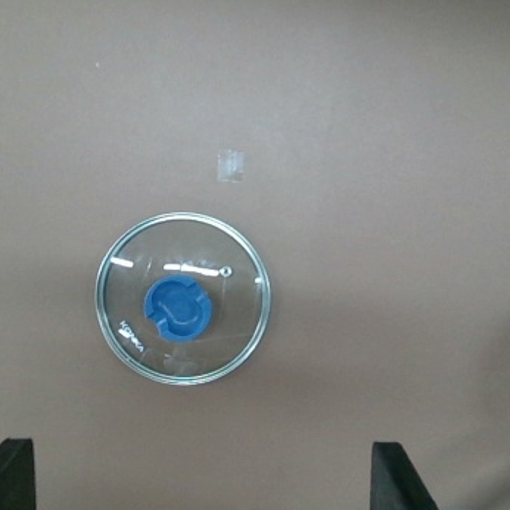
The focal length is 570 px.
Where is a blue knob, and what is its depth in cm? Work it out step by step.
Pixel: (176, 304)
Edge pixels: (159, 280), (198, 335)
Apparent span = √((198 - 159)² + (335 - 280)²) = 67 px
Physical span ≈ 6.2 cm
Depth = focal length · physical span / apparent span = 570 · 6.2 / 67 = 52.7 cm
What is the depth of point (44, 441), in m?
0.579
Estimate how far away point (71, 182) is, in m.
0.558
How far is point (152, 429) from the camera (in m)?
0.579
